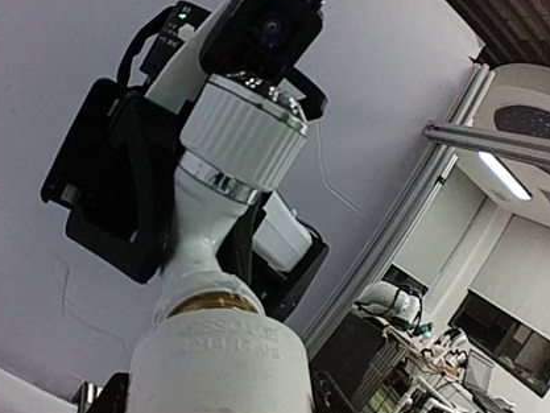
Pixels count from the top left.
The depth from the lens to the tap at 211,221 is 13.8 cm.
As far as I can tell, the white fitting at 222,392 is 7.1 cm from the camera.
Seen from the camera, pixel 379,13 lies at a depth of 69.0 cm.
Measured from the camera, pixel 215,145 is 13.5 cm away.
